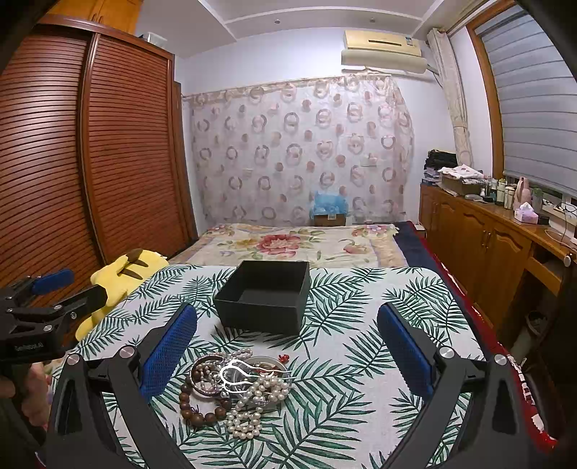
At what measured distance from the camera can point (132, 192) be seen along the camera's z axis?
92.3cm

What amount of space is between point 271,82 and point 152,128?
4.501 ft

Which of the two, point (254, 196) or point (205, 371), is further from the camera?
point (254, 196)

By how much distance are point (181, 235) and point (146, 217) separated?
355 mm

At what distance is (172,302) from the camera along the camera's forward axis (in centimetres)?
39.6

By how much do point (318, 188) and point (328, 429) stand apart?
214.1 cm

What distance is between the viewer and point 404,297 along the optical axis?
0.347m

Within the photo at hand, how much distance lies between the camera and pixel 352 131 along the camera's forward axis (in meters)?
1.880

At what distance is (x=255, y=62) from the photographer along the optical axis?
1721 millimetres

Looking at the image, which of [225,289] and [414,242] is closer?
[225,289]

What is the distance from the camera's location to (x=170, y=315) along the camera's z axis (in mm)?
361

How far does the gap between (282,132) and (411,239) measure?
1.538 m

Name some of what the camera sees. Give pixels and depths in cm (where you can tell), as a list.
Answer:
- flowered bedspread [289, 244]: 134.1 cm
- palm-leaf patterned tablecloth [361, 364]: 24.0 cm
- open square black box [265, 301]

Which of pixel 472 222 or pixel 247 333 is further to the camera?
pixel 472 222

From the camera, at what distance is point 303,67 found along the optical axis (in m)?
1.695

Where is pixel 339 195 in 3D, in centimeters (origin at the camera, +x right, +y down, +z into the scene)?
(52.1, -47.9, 213.8)

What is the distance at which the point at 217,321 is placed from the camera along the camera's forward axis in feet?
1.127

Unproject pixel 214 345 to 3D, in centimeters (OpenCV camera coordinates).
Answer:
(-10.9, 15.2, 29.3)
